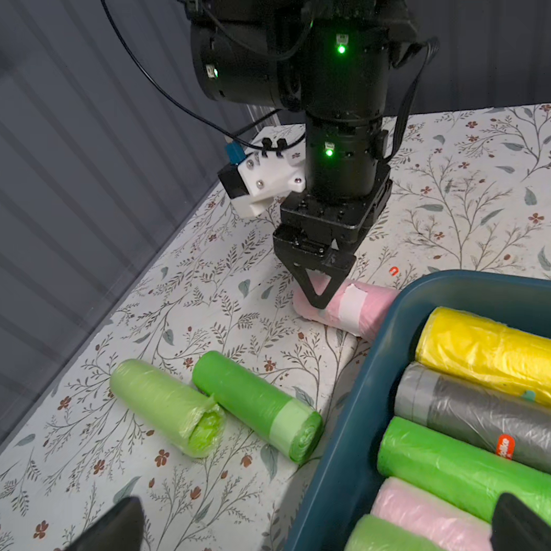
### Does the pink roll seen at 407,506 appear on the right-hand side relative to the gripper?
yes

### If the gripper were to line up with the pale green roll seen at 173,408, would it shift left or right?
left

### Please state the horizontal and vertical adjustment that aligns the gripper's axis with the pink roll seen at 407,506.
right 6.0 centimeters / down 12.2 centimeters

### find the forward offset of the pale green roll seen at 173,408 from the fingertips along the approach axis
approx. 20.0 centimeters

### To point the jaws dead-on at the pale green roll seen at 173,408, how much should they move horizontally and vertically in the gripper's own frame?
left 13.5 centimeters / down 14.2 centimeters

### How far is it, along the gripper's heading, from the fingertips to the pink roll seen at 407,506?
approx. 9.0 centimeters

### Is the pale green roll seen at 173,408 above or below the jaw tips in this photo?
above

